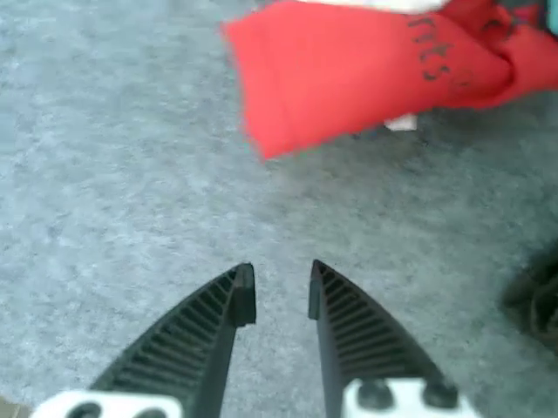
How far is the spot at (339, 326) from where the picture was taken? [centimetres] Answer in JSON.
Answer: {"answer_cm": 10.1}
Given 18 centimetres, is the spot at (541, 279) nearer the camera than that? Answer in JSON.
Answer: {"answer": false}
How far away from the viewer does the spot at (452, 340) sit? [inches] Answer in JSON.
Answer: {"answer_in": 9.8}
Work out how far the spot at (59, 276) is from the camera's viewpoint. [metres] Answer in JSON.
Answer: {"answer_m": 0.252}
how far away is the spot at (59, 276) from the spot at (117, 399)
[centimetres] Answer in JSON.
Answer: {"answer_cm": 20.9}
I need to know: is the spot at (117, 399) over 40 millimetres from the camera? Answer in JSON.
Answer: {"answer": true}
